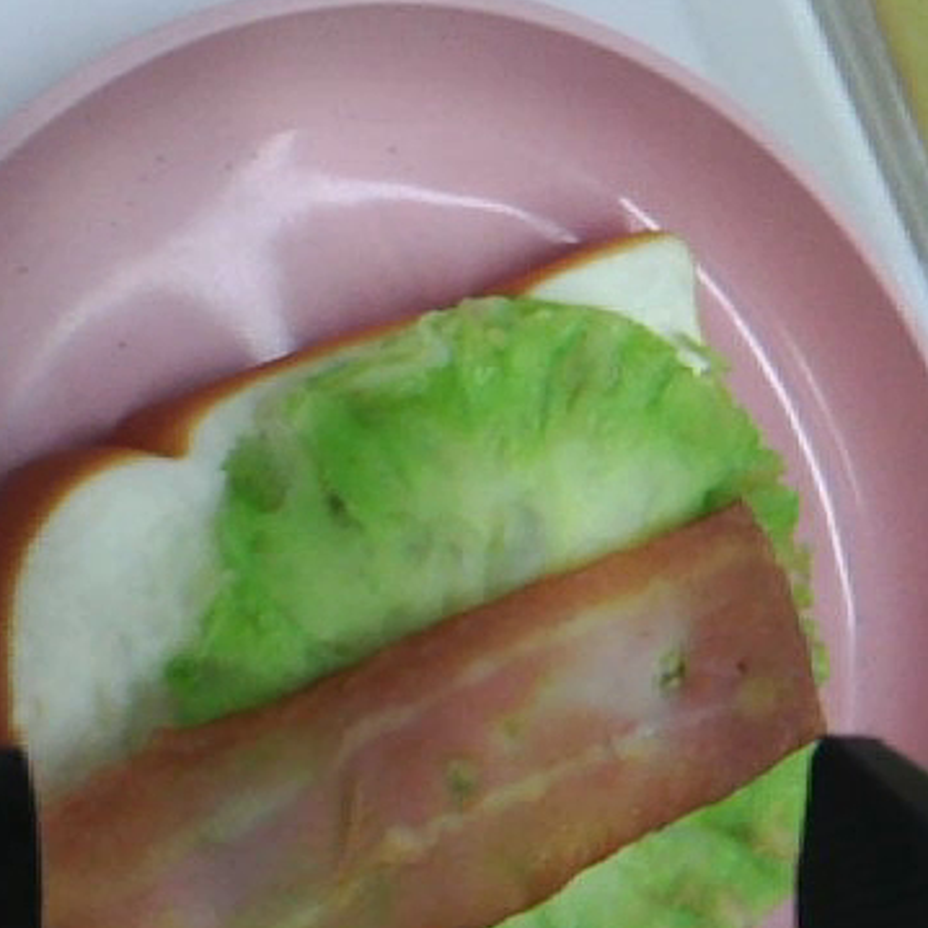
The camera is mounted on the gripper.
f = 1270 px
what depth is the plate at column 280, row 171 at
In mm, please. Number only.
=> 197
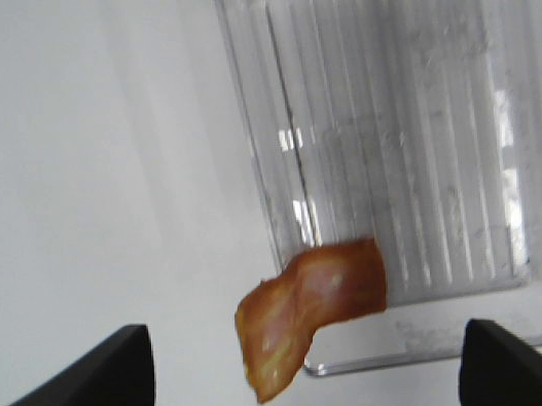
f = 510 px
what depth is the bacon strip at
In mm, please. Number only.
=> 266
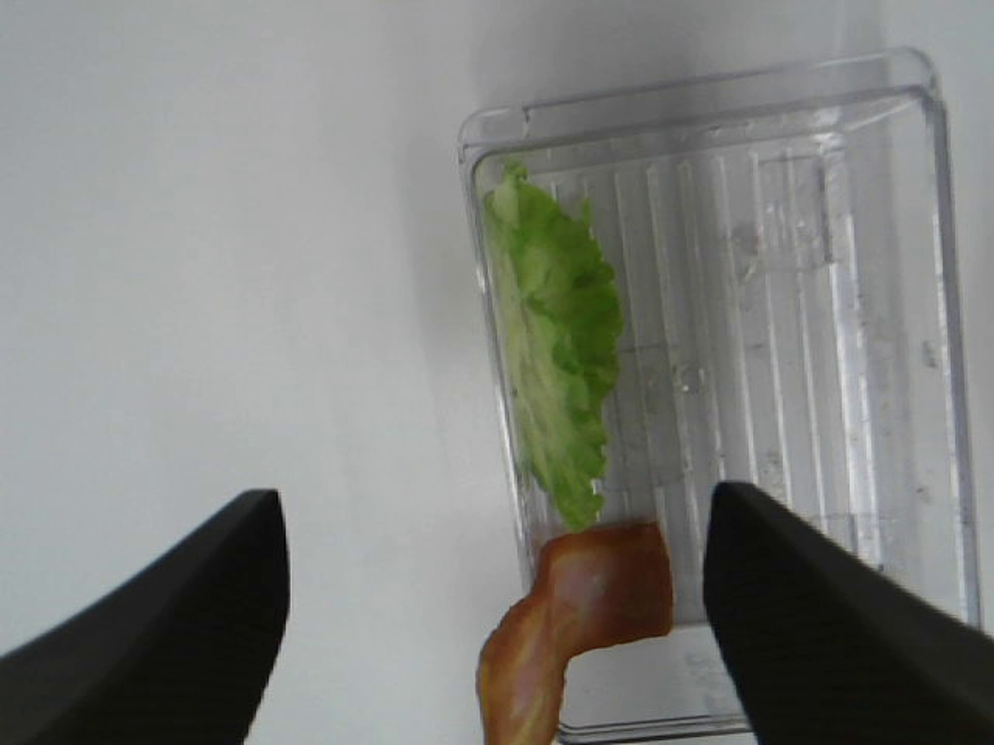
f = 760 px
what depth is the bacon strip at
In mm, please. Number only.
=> 275
